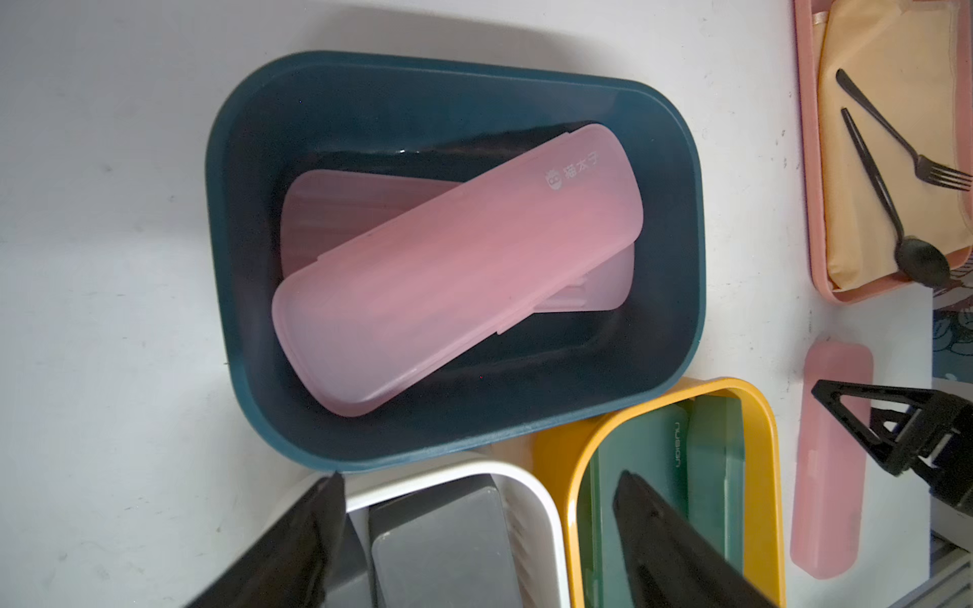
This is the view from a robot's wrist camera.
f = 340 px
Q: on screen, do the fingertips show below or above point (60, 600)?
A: above
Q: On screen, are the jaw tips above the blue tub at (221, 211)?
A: no
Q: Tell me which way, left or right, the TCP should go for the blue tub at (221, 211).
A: left
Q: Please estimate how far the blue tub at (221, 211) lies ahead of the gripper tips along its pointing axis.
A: 66 millimetres
